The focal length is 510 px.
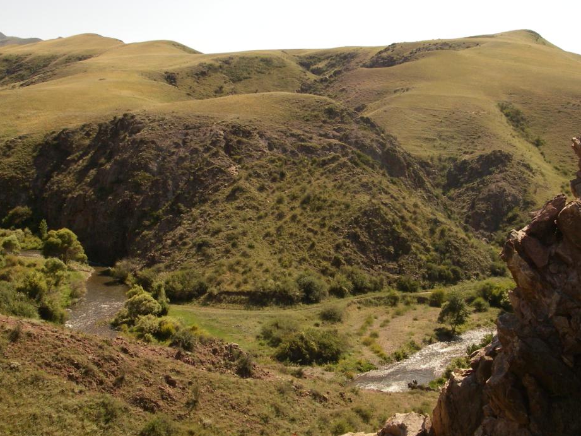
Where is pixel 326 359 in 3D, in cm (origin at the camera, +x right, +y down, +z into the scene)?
(282, 1110, 3971)

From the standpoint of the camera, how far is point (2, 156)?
75541 millimetres

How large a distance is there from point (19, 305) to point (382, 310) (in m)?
32.5

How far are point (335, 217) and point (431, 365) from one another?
26.0 m

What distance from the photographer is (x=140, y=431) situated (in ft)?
72.0

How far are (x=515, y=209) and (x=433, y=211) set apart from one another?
1506 cm

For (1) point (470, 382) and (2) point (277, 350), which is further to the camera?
(2) point (277, 350)

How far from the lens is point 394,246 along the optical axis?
61.1 m

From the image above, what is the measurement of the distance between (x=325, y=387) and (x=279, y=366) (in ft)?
17.8

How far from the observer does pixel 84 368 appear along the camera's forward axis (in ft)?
77.1

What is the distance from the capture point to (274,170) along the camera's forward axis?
70089mm

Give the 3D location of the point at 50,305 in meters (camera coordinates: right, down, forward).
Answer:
(-17.86, 6.48, 38.15)

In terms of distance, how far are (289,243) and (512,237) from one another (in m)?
42.8

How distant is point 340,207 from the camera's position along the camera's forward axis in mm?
63353

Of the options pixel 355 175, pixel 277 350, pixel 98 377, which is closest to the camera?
pixel 98 377

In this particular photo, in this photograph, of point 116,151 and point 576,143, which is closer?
point 576,143

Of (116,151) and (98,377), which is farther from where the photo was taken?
(116,151)

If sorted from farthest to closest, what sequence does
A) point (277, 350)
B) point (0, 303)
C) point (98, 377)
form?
1. point (277, 350)
2. point (0, 303)
3. point (98, 377)

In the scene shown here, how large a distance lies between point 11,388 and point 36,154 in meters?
64.3

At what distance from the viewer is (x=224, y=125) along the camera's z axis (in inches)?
3002

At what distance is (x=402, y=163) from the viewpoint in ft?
261

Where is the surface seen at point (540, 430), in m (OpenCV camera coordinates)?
(6.56, 5.58, 13.25)

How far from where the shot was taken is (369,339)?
43.9 metres
